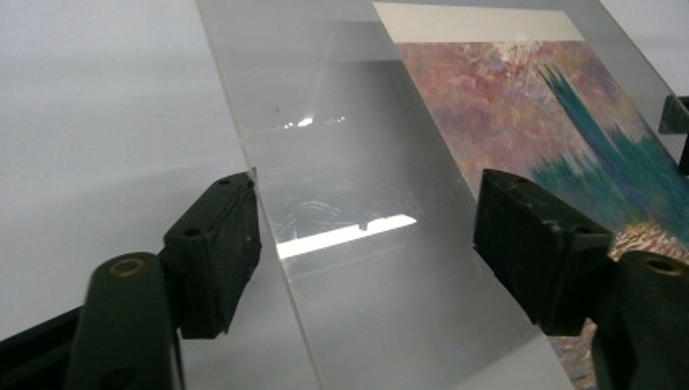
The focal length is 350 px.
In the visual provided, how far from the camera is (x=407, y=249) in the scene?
14.3 cm

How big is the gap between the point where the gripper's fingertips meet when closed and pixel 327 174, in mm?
36

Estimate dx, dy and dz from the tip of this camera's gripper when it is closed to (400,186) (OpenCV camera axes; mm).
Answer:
(14, -6, 41)

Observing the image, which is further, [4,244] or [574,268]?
[4,244]

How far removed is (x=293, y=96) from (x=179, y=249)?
0.317 feet

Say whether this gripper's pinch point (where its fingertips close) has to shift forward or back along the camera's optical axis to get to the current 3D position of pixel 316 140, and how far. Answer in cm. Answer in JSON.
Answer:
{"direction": "forward", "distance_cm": 3.5}

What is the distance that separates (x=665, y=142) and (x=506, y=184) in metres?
0.150

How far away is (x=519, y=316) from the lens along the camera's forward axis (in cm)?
15.8

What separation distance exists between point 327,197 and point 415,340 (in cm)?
6.2

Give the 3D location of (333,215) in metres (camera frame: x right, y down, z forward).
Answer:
(-0.004, 0.007, 0.133)

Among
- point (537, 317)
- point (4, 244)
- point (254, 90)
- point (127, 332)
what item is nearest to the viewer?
point (127, 332)

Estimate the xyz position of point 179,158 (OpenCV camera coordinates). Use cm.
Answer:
(-5.8, -1.3, 12.4)

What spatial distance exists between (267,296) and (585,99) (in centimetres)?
17.0

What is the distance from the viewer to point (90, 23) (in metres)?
0.124

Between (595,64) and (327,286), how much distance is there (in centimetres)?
18.5

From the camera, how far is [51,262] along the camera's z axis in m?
0.103

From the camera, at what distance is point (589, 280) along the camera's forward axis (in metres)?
0.071

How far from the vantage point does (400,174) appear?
0.155 m

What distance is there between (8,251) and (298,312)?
0.287 ft

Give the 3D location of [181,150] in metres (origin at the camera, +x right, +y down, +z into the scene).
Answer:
(-0.058, -0.016, 0.126)

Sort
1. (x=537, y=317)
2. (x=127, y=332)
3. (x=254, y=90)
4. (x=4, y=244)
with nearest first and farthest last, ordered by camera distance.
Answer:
(x=127, y=332) < (x=537, y=317) < (x=4, y=244) < (x=254, y=90)

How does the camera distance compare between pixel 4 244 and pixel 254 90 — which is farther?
pixel 254 90

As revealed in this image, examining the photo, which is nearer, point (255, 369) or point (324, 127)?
point (255, 369)

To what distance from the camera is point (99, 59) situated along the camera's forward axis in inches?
4.82

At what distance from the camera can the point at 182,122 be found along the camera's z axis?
128 mm

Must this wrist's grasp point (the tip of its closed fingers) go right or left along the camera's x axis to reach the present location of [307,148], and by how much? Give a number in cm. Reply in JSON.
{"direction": "left", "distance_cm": 2.5}

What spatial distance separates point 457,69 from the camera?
0.479 feet
